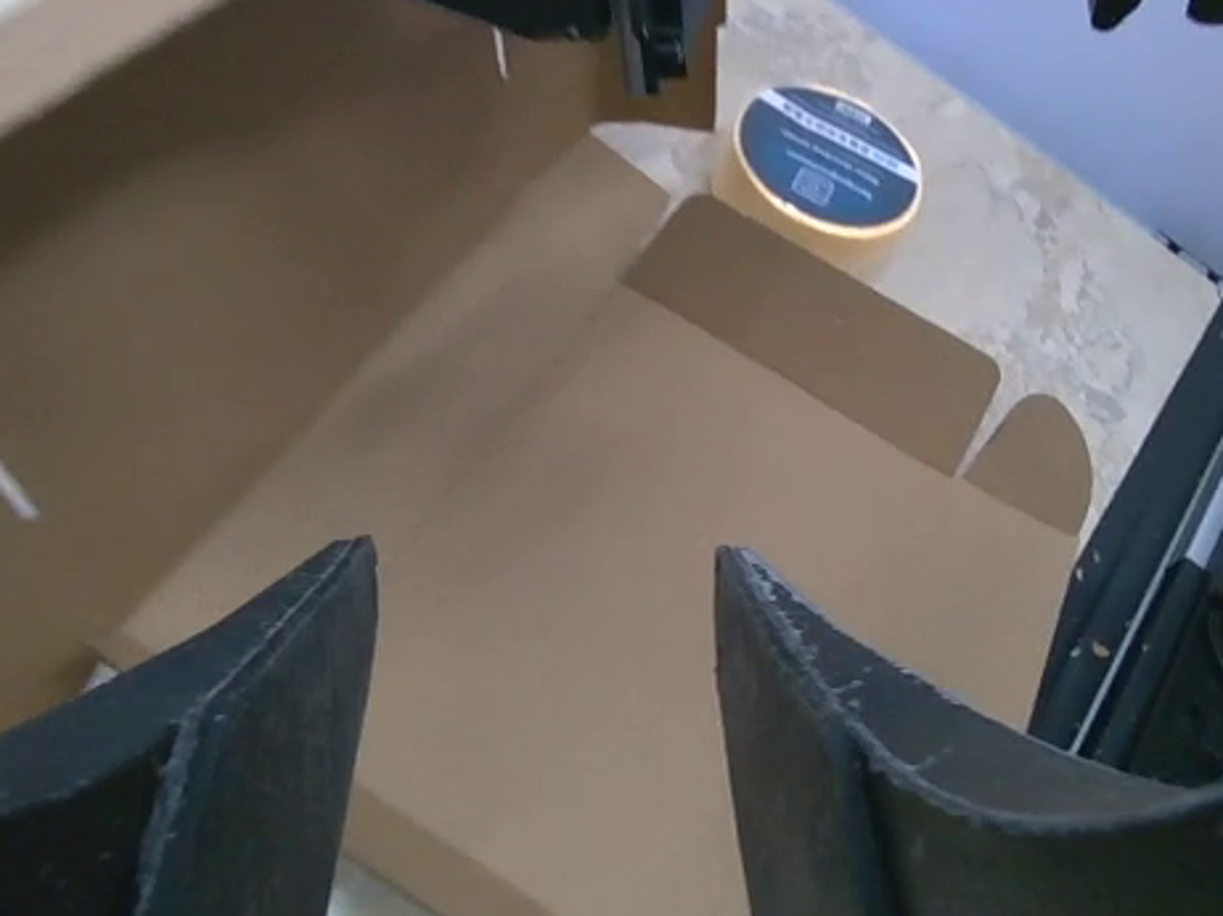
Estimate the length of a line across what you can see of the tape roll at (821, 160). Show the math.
Physical span ≈ 9.7 cm
Edge pixels: (738, 117), (916, 206)
Span in the image = sqrt((916 - 738)^2 + (206 - 117)^2) = 199 px
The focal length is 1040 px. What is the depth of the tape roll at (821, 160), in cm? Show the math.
Depth = focal length * physical span / span in the image = 1040 * 9.7 / 199 = 50.7 cm
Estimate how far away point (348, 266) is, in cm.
39.0
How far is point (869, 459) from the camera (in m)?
0.465
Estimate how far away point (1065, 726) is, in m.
0.414
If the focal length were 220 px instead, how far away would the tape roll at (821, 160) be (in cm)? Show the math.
Depth = focal length * physical span / span in the image = 220 * 9.7 / 199 = 10.7 cm
